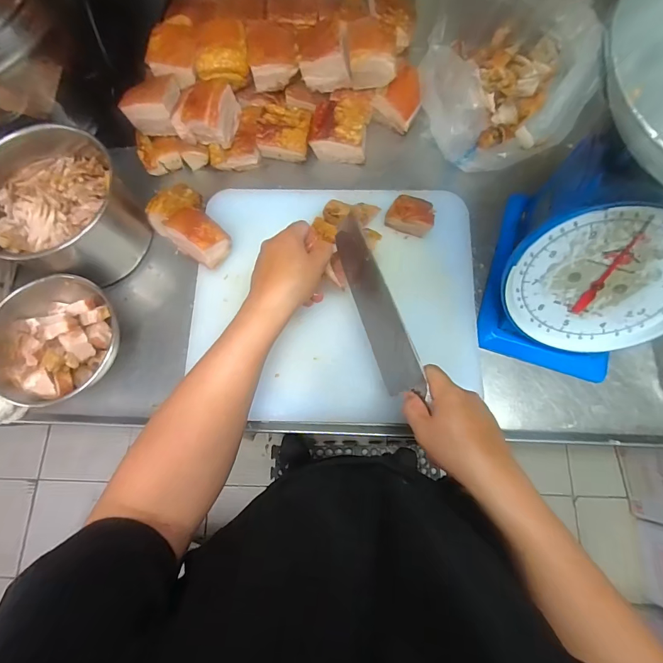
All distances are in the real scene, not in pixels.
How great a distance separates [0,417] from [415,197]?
2.063 feet

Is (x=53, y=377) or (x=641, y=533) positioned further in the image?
(x=641, y=533)

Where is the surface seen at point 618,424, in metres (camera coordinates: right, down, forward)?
(0.380, 0.123, 0.494)

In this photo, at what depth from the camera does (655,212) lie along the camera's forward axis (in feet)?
1.215

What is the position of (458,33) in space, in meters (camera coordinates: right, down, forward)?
(0.215, -0.502, 0.630)

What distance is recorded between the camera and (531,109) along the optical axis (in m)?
0.621

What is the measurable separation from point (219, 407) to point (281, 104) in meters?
0.513

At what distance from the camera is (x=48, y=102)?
1.702ft

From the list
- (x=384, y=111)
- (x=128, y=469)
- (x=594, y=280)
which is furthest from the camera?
(x=384, y=111)

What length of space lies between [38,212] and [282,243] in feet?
1.133

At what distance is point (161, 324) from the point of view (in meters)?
0.565

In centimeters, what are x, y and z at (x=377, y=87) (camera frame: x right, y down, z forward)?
(7.3, -38.2, 58.6)

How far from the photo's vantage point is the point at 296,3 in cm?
57.5

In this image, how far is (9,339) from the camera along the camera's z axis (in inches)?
19.64

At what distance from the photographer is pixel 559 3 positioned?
54.6cm

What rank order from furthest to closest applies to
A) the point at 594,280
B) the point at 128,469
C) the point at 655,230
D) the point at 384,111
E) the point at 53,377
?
1. the point at 384,111
2. the point at 53,377
3. the point at 594,280
4. the point at 655,230
5. the point at 128,469

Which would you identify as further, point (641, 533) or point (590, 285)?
point (641, 533)

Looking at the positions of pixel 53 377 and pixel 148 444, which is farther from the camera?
pixel 53 377

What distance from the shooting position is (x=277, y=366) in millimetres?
498

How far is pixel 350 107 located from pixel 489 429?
0.513 m

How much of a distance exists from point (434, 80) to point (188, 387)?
1.907 ft

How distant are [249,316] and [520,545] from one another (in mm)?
309

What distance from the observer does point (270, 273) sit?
387mm
